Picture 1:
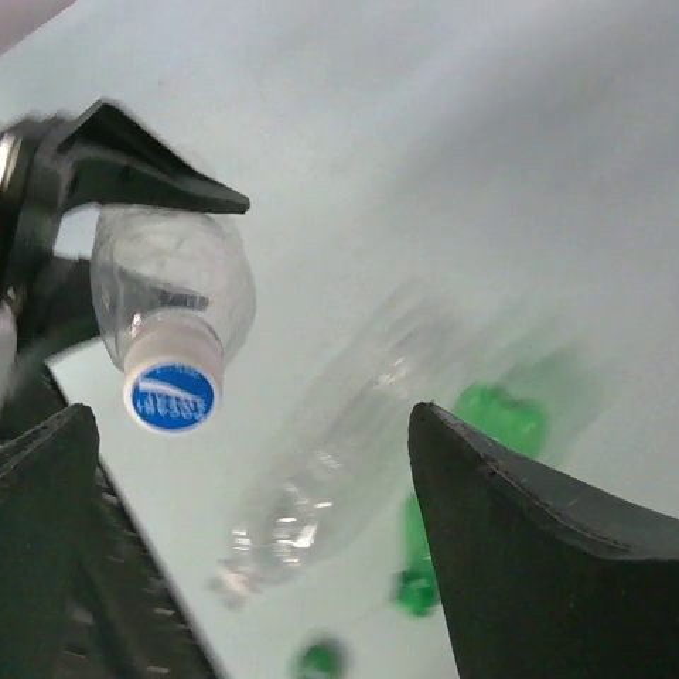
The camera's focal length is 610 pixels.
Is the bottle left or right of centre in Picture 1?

left

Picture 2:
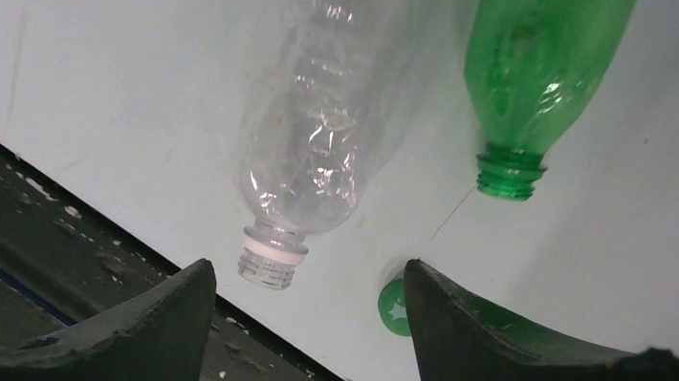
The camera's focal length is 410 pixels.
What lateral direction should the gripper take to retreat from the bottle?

left

